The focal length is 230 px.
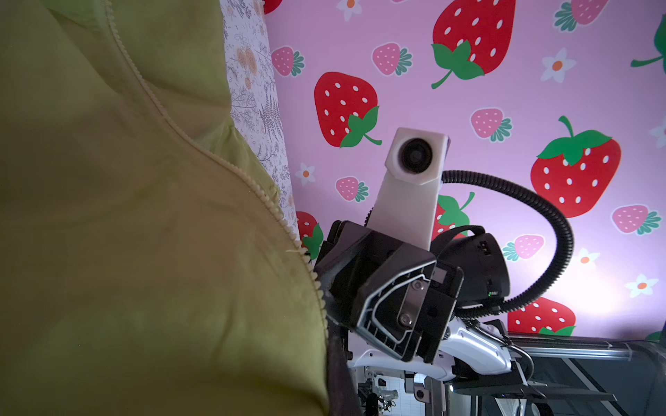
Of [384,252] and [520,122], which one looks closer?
[384,252]

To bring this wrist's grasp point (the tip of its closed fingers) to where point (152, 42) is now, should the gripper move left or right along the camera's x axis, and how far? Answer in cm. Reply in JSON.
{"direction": "left", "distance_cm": 13.7}

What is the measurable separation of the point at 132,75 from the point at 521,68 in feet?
2.373

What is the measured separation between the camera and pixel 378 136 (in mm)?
627

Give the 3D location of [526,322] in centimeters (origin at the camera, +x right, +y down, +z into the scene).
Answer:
(59.7, 28.3, 68.0)

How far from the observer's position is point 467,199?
620 millimetres

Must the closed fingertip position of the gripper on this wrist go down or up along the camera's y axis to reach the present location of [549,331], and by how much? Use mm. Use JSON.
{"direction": "down", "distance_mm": 255}

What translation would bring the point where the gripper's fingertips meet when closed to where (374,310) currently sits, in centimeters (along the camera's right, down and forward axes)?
(2.4, -1.1, 1.3)

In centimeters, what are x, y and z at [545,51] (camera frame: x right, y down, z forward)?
(48.9, -34.4, 51.1)

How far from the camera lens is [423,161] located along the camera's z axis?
157 mm

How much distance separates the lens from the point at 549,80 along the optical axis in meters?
0.521

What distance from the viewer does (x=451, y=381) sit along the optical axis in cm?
41.4

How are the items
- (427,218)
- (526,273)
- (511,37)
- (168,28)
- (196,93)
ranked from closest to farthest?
(427,218), (168,28), (196,93), (511,37), (526,273)

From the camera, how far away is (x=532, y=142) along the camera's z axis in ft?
1.825

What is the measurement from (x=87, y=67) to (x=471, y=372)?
56.9cm

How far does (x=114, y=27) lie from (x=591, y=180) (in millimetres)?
872

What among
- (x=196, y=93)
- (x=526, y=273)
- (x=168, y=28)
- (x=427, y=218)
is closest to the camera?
(x=427, y=218)

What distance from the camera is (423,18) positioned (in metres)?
0.544

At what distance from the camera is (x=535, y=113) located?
54.1 centimetres

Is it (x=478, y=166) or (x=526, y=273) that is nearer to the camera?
(x=478, y=166)

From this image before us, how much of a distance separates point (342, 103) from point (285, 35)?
0.733 feet

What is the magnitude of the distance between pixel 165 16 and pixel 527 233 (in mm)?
812

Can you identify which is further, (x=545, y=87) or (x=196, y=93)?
(x=545, y=87)

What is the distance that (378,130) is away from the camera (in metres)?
0.623

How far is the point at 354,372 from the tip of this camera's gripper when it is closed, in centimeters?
71.4

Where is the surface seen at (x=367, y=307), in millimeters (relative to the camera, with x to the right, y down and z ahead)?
(19, 36, 102)

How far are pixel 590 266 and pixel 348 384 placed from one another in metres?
0.866
